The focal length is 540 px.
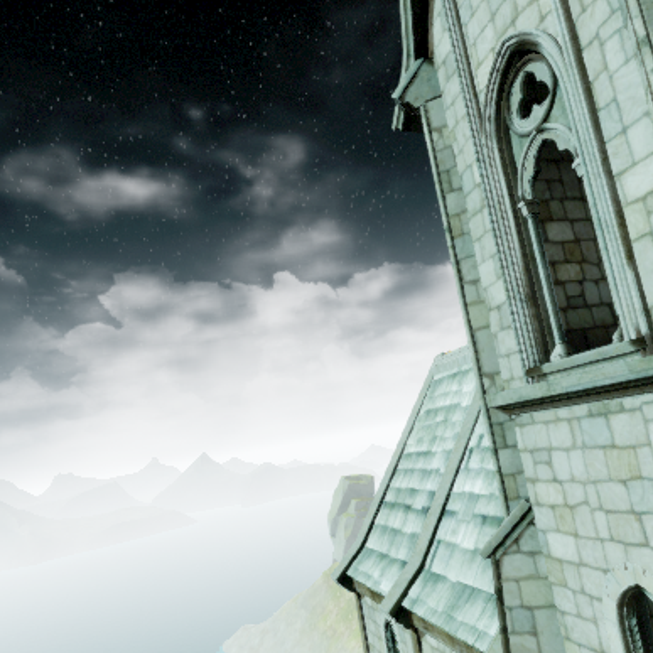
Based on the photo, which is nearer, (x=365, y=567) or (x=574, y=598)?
(x=574, y=598)

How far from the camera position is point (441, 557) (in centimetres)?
1125

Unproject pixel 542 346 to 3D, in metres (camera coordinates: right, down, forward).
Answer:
(2.79, 0.27, 6.61)

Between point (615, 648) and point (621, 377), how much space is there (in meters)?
3.32

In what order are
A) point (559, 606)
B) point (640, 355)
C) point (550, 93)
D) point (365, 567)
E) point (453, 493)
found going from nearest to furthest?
point (640, 355)
point (550, 93)
point (559, 606)
point (453, 493)
point (365, 567)

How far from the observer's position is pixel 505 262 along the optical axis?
710 cm

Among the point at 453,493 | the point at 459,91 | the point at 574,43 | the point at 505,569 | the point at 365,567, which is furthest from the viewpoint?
the point at 365,567

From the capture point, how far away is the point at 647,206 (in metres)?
4.92

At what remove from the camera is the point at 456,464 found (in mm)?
12575

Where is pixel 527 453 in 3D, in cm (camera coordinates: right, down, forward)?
(279, 175, 709)

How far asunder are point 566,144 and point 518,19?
5.75ft

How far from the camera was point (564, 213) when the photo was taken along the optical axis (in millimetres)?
8314

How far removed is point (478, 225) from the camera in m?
7.72

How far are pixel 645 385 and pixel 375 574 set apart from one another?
1032 centimetres

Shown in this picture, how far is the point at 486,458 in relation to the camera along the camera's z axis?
11.6 metres

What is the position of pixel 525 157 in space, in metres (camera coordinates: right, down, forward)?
(2.62, -2.20, 6.85)

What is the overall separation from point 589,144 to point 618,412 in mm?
2910

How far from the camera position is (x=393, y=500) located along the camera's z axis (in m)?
15.1

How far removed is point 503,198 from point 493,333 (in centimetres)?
189

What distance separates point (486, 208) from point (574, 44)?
88.9 inches

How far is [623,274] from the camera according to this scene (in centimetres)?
524

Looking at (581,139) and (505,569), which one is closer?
(581,139)

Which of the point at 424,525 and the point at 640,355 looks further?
the point at 424,525
